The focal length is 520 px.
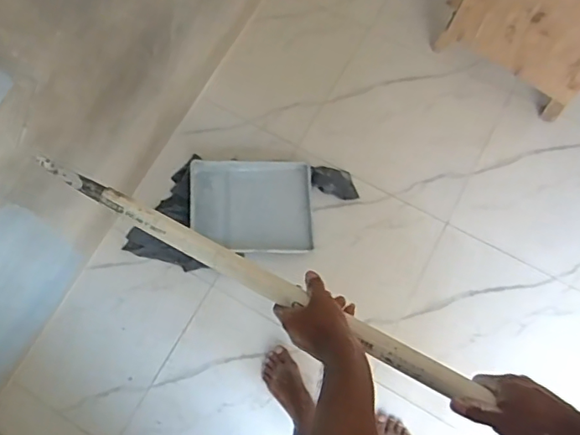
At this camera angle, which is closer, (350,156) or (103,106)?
(103,106)

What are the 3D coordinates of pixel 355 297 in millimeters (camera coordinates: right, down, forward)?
(182, 223, 1491)

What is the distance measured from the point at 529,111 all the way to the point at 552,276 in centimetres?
53.1

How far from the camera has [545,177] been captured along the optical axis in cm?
169.0

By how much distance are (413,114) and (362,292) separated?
24.83 inches

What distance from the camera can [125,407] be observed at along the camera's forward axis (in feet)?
4.603

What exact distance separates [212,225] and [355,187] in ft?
1.499

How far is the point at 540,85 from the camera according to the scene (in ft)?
5.319

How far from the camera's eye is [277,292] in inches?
26.53

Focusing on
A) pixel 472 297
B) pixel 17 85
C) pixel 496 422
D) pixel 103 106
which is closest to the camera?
pixel 496 422

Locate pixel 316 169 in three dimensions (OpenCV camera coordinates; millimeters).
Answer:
(79, -149, 1624)

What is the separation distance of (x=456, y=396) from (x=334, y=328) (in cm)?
16.2

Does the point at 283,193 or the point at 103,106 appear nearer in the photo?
the point at 103,106

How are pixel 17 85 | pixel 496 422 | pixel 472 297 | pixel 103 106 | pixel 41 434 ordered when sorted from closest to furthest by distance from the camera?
1. pixel 496 422
2. pixel 17 85
3. pixel 103 106
4. pixel 41 434
5. pixel 472 297

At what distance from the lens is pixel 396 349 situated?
65.4cm

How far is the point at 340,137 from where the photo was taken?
5.489ft

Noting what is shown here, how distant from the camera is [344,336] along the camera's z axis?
0.615 meters

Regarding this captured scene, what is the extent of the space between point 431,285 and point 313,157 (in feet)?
1.701

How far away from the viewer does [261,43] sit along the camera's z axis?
166.5 cm

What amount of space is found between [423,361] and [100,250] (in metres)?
1.113

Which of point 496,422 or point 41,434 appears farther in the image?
point 41,434

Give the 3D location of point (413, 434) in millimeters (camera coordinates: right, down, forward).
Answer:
(323, 573, 1421)

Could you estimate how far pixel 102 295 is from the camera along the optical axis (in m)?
1.476
